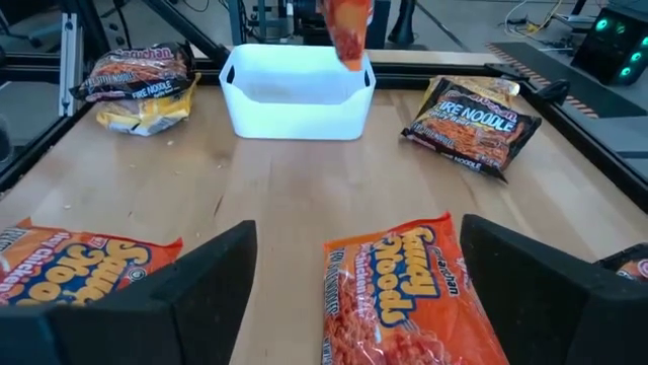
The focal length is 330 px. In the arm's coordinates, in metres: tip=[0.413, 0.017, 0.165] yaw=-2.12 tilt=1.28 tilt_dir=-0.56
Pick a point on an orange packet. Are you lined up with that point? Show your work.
Orange packet: at (405, 295)
Where the gripper would land if it went straight down: below the image
Offset right in the image ≈ 0.049 m
Offset up in the image ≈ 0.051 m
Image right, in the arm's axes = (cos(yaw), sin(yaw)) = (cos(-2.12), sin(-2.12)) = (-0.522, -0.853)
Image up, in the arm's axes = (-sin(yaw), cos(yaw)) = (0.853, -0.522)
Move = offset right * image right + offset up * image up = 0.049 * (-0.522, -0.853) + 0.051 * (0.853, -0.522) = (0.018, -0.068) m
New position = tip + move = (0.413, 0.017) + (0.018, -0.068) = (0.431, -0.051) m
Length of the move = sqrt(0.018^2 + (-0.068)^2) = 0.070 m
Lined up (within 0.02 m)? 0.070 >= 0.02, so no
